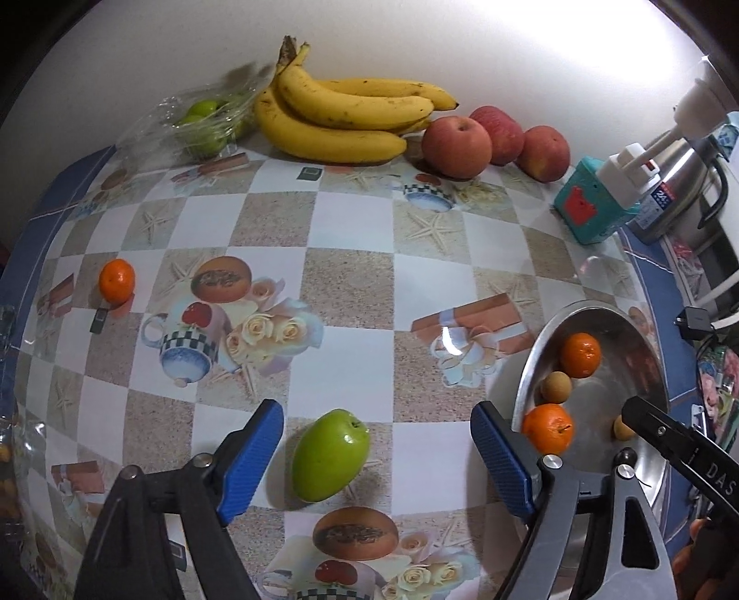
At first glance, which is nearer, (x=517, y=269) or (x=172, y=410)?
(x=172, y=410)

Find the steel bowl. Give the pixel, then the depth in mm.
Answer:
(531,369), 160 mm

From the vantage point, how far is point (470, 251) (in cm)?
22.5

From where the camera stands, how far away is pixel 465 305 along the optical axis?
206 millimetres

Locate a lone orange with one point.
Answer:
(117, 280)

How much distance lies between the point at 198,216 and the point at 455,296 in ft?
0.766

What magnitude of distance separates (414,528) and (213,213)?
0.292 meters

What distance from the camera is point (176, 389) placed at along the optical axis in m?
0.159

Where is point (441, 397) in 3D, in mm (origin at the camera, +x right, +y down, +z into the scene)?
(45, 48, 180)

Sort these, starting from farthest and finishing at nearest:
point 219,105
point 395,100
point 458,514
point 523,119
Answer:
point 523,119 → point 219,105 → point 395,100 → point 458,514

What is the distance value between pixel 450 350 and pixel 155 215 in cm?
29.7

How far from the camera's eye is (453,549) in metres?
0.141

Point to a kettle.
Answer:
[679,189]

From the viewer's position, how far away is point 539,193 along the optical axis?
285 mm

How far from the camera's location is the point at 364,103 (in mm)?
204

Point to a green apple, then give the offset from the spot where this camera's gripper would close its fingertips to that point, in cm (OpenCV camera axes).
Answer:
(330, 456), offset (-2.1, 3.1, -0.1)

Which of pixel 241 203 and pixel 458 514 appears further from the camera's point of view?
pixel 241 203

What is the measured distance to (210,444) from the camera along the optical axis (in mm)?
150

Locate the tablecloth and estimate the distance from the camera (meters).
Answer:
(351, 281), 0.201 meters

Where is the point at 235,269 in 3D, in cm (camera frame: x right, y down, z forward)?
(-10.6, -4.2, 19.5)

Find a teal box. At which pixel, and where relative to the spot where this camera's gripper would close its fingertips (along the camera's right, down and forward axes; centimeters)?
(594, 210), offset (24.0, -16.0, 9.1)

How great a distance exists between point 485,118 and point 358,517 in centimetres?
40.0

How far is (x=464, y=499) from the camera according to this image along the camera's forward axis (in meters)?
0.156
